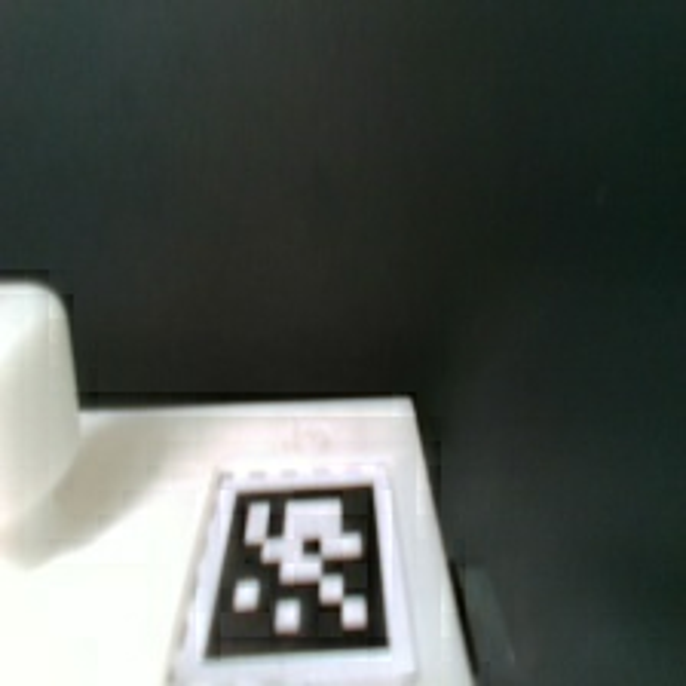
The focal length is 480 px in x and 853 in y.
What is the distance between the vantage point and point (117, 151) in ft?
0.31

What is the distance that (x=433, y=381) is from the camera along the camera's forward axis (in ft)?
0.33

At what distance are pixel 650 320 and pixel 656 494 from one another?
22mm

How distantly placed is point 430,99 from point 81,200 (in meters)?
0.07

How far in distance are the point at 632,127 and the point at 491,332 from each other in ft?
0.11

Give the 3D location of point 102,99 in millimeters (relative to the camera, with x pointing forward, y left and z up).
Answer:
(93, 47, 26)

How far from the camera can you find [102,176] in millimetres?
95

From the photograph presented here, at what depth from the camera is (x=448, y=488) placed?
0.10 meters

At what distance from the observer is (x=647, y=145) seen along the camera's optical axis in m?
0.09

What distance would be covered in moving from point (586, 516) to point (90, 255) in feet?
0.35

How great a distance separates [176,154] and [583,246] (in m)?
0.08

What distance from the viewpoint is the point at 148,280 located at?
98 millimetres

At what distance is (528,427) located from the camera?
0.331 feet

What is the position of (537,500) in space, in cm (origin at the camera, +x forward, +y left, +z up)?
(10.3, -4.0, -2.0)

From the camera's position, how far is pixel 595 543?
0.343 ft

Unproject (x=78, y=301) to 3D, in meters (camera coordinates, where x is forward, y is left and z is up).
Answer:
(0.099, 0.055, 0.004)

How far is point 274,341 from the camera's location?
99 mm

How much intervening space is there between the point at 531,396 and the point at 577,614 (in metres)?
0.03
